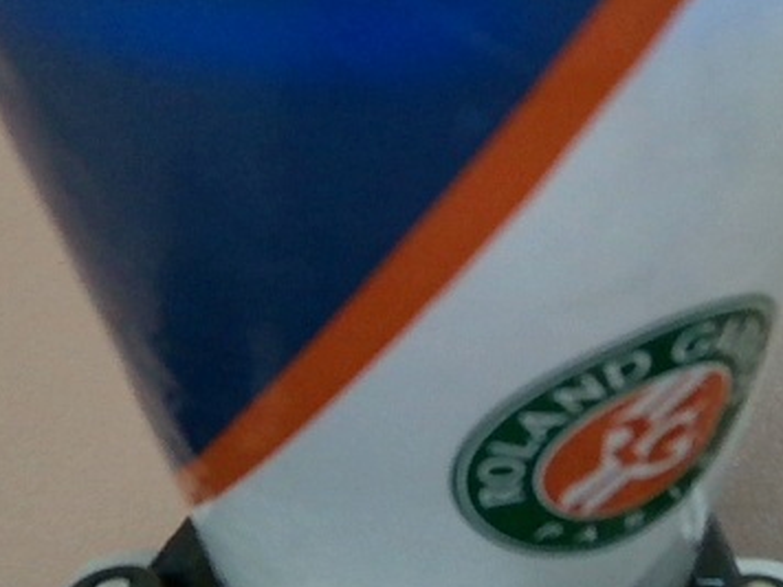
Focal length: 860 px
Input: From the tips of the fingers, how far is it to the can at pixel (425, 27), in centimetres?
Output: 13.0 centimetres.
